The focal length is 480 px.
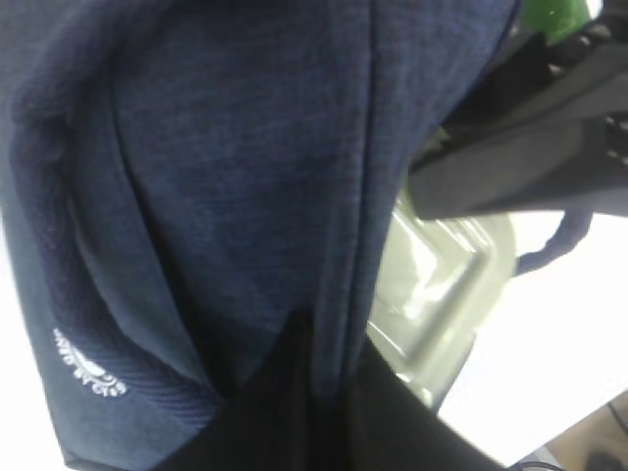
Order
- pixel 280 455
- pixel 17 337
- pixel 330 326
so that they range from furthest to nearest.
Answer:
pixel 17 337 > pixel 330 326 > pixel 280 455

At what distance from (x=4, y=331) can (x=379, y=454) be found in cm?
27.4

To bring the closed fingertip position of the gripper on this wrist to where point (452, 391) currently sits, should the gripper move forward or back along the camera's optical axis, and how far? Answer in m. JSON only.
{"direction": "forward", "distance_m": 0.234}

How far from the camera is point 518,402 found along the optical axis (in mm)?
373

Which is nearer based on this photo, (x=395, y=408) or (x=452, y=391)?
(x=395, y=408)

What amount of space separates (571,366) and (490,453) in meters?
0.094

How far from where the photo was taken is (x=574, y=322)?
379mm

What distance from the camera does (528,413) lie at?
37.6 cm

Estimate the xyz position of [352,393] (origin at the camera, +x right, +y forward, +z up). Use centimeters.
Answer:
(0.7, 8.1, -2.9)

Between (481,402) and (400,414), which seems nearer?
(400,414)

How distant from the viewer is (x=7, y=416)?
0.897 feet

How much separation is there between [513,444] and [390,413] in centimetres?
36.1

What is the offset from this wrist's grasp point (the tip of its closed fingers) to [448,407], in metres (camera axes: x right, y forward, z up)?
(0.096, 0.234, -0.106)

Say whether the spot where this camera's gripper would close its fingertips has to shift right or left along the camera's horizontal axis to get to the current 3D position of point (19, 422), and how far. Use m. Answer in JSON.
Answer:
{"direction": "left", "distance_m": 0.169}

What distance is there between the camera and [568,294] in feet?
1.228

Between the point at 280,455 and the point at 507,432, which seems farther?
the point at 507,432

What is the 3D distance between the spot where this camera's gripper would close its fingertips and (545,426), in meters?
0.343

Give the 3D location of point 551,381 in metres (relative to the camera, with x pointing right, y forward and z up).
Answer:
(0.185, 0.379, -0.126)

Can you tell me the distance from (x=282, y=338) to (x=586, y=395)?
382 mm

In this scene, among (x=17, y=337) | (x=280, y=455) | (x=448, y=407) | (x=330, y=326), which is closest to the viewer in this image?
(x=280, y=455)

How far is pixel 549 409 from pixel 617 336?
0.269 feet

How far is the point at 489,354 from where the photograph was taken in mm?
361

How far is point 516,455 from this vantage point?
377 mm

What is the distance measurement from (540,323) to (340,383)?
0.334 meters

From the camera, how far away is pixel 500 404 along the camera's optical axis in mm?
368

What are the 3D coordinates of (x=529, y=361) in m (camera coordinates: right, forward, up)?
(0.164, 0.371, -0.108)

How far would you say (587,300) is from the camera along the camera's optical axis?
38.0cm
